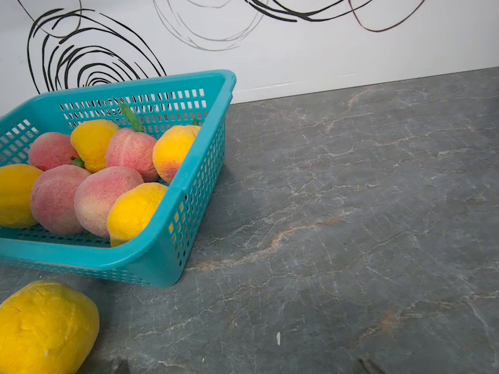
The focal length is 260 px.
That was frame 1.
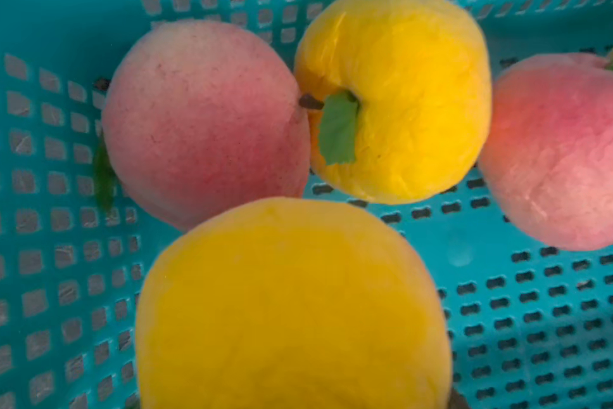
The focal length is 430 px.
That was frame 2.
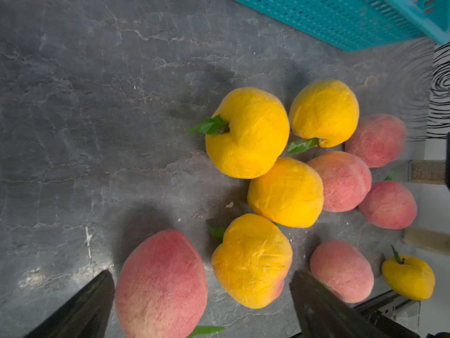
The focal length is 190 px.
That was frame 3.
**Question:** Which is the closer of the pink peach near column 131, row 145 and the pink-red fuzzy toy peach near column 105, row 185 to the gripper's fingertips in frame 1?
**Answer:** pink-red fuzzy toy peach

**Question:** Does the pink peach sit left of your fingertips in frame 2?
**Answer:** Yes.

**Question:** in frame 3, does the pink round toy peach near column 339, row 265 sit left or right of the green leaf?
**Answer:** right

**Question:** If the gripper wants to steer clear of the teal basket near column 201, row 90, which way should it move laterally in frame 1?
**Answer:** right

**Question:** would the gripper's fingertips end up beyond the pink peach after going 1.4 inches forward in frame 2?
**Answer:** No.

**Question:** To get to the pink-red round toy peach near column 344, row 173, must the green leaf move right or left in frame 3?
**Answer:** right

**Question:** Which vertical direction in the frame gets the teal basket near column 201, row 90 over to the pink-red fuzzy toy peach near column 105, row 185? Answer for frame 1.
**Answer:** down

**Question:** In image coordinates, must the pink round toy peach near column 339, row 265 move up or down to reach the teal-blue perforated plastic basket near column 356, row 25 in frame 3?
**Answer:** up

